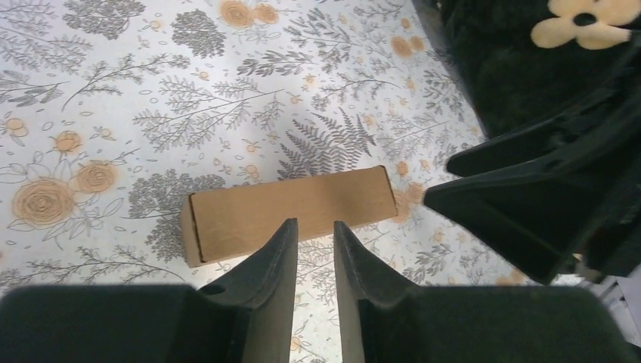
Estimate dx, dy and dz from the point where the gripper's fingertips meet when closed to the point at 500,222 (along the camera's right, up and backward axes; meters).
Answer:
(0.101, -0.002, -0.031)

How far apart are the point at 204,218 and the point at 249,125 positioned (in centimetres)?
16.3

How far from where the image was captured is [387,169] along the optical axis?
439 millimetres

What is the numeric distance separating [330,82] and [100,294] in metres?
0.43

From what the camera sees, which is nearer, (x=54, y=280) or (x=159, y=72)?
(x=54, y=280)

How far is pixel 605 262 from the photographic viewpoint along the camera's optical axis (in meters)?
0.15

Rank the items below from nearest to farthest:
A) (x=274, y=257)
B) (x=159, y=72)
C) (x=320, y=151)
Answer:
(x=274, y=257) < (x=159, y=72) < (x=320, y=151)

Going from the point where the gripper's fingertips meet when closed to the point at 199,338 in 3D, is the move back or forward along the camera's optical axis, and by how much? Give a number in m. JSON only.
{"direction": "back", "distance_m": 0.107}

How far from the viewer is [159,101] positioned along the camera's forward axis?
328mm

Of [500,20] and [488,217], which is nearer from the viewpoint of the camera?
[488,217]

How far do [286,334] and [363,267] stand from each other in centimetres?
4.5

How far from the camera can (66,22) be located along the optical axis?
30.9 centimetres

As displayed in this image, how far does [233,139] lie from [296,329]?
21.0 centimetres

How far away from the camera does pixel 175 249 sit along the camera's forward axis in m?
0.30

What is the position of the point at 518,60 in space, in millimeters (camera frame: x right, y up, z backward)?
(281, 177, -460)

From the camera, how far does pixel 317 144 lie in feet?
1.31

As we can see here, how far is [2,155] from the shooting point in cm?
26.2

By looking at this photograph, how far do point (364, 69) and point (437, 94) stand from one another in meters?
0.14

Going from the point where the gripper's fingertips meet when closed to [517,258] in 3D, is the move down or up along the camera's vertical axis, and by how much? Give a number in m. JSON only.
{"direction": "down", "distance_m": 0.021}

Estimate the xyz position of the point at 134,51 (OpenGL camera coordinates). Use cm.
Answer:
(-19.3, 13.7, -33.0)

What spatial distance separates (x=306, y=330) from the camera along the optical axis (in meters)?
0.33

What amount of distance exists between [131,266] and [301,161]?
201mm

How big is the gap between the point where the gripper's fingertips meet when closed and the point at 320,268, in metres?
0.22

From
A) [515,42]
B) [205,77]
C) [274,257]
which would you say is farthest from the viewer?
[515,42]

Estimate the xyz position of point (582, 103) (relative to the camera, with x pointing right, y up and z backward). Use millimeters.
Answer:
(139, 43, -171)

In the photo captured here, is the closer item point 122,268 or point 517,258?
point 517,258

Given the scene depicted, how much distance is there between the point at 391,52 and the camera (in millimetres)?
505
